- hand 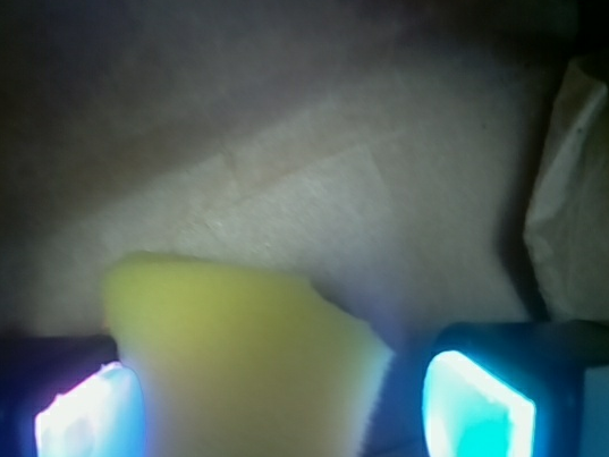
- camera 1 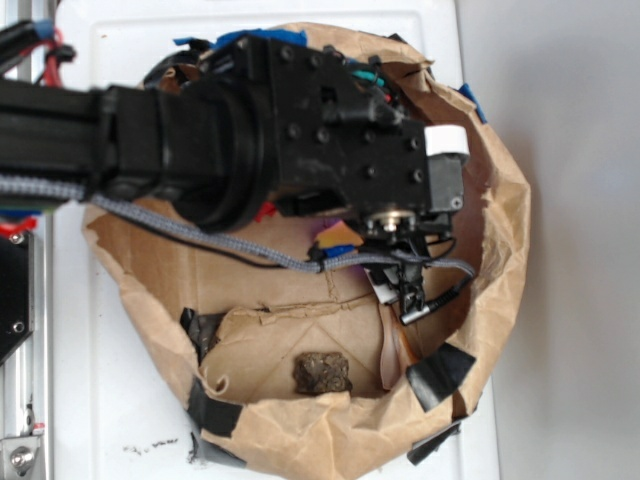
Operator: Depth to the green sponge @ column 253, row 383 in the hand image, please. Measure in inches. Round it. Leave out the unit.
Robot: 3
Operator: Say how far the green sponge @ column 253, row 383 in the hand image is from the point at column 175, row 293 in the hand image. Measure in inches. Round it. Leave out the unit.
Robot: 1
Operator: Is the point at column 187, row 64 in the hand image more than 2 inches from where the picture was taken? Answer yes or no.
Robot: Yes.
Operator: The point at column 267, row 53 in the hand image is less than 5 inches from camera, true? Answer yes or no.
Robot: Yes.
